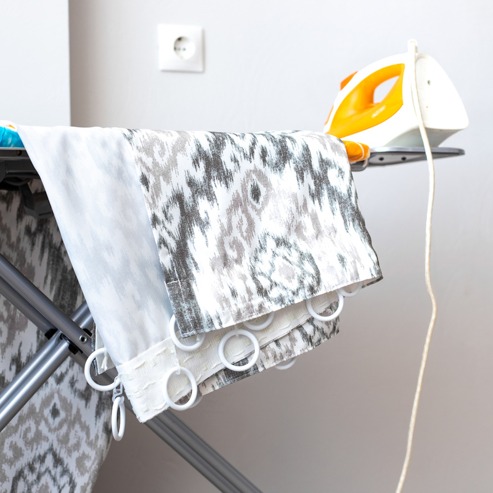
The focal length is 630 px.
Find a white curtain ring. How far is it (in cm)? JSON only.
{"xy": [167, 389], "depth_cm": 69.1}
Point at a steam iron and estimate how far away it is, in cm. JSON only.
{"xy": [397, 104], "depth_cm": 96.1}
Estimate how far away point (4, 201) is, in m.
1.00
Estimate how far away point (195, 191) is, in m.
0.73
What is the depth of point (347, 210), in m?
0.83
